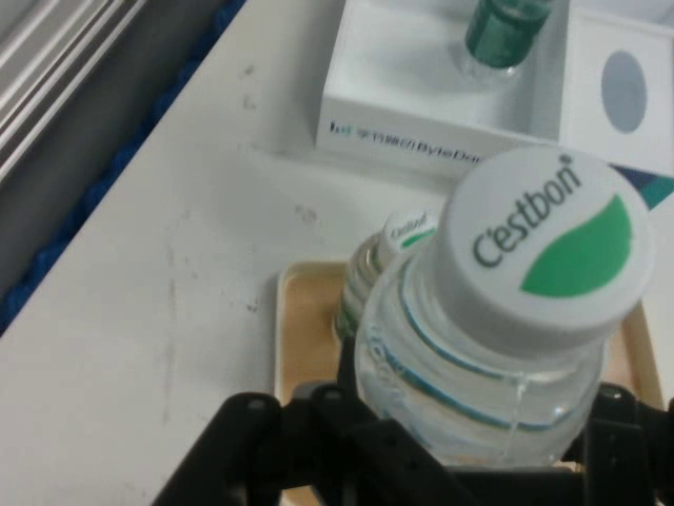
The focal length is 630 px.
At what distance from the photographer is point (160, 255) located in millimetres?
520

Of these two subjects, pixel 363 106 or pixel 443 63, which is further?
pixel 443 63

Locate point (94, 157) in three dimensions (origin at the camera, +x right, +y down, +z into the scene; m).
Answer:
(-0.304, -0.119, 0.803)

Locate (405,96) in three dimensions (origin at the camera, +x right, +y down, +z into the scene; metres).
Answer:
(0.065, -0.149, 0.608)

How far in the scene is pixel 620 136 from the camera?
20.65 inches

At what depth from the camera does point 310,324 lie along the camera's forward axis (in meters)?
0.51

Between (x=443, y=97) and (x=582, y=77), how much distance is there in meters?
0.12

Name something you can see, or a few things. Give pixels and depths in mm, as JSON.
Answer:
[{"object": "tray", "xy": [299, 328], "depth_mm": 504}]

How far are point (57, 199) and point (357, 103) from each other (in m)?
0.41

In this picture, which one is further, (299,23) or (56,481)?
(299,23)

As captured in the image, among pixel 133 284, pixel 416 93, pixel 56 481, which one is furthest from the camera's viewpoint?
pixel 416 93

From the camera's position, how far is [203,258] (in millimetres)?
522

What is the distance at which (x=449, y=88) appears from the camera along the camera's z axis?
2.025 feet

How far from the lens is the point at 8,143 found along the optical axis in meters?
0.60

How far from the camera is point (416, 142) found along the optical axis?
0.54 m

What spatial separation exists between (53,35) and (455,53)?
0.39 meters

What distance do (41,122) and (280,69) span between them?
24.3 centimetres

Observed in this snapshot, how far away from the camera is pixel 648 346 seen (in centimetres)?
52.3
